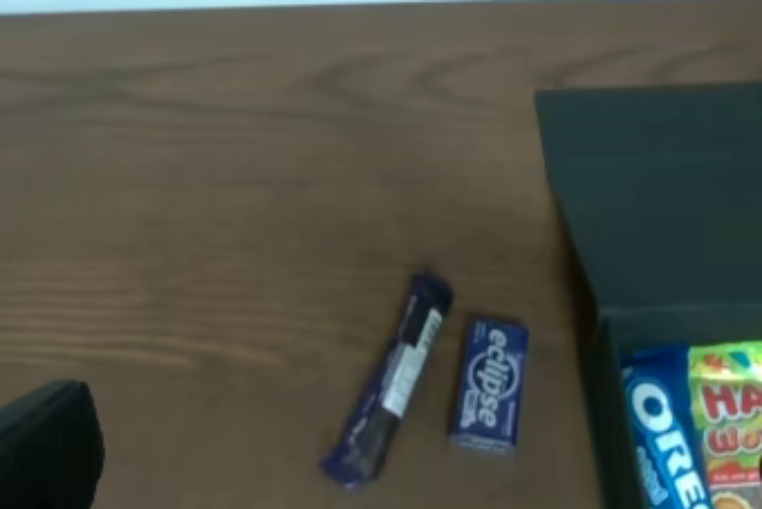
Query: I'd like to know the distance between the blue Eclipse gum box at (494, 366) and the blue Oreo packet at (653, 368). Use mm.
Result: 96
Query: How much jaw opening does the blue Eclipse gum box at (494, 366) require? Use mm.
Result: 36
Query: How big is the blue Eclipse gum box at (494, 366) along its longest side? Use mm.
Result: 80
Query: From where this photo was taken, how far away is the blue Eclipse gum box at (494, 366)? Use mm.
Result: 454
